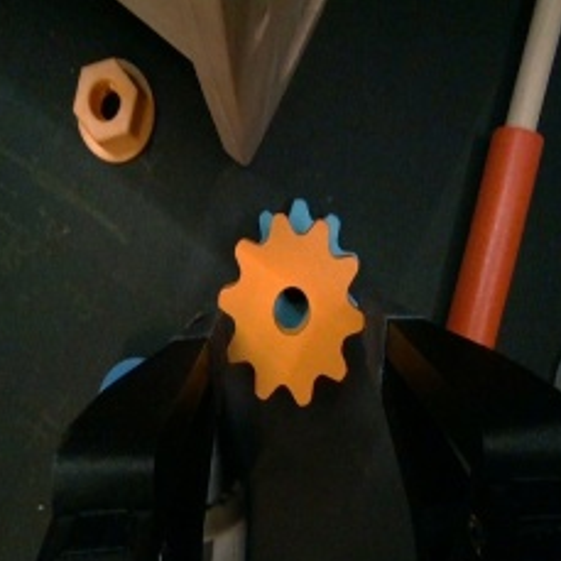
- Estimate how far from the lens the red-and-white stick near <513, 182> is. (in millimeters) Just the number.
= 155
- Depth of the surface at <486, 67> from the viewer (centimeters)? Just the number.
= 17.0
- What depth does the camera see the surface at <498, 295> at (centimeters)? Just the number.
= 15.7
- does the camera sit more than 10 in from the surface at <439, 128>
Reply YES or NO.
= NO
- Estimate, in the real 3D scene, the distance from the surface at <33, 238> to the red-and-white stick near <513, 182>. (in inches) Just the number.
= 8.1
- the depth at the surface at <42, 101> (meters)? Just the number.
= 0.167
